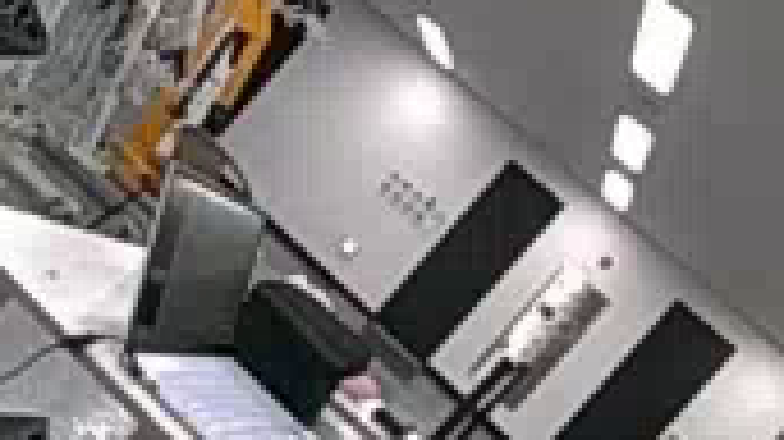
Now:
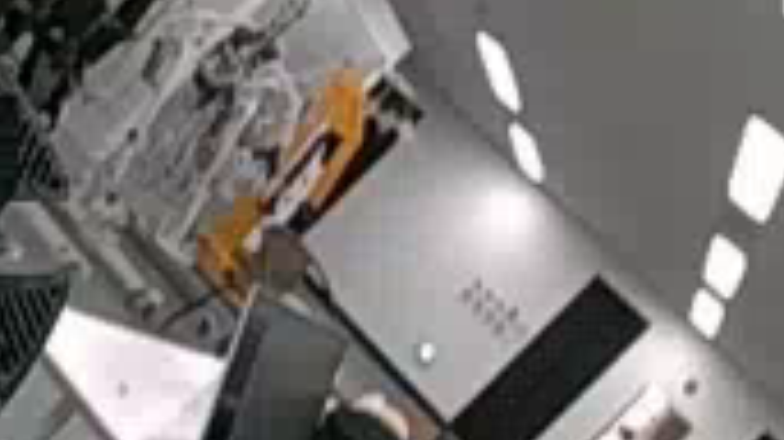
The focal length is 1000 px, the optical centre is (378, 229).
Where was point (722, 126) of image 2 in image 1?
[620, 2]
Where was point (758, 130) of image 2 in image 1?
[656, 5]
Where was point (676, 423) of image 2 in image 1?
[593, 298]
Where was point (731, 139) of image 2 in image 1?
[631, 16]
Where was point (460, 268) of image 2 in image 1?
[377, 161]
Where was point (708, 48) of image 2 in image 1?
out of view
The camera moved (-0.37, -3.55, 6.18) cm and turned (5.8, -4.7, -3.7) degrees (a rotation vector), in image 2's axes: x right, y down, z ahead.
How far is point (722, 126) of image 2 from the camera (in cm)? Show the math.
In image 1: (620, 2)
Lens distortion: small
With the camera's turn undone = (620, 2) rotated by (-5.8, 4.7, 3.7) degrees = (715, 121)
Shift in x = 715 - 722 = -7 px, too small to triangulate
Estimated depth ≈ 518.3 cm
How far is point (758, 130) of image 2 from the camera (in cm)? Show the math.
In image 1: (656, 5)
Lens distortion: small
With the camera's turn undone = (656, 5) rotated by (-5.8, 4.7, 3.7) degrees = (752, 126)
Shift in x = 752 - 758 = -6 px, too small to triangulate
Estimated depth ≈ 487.4 cm
